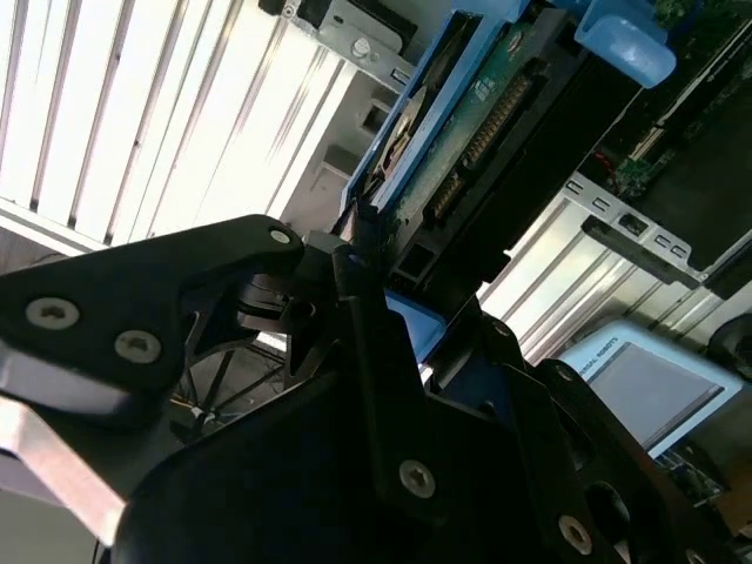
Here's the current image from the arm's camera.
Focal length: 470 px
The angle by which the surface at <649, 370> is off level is 3 degrees.
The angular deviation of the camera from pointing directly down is 32 degrees.
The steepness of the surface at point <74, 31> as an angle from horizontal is 0 degrees.
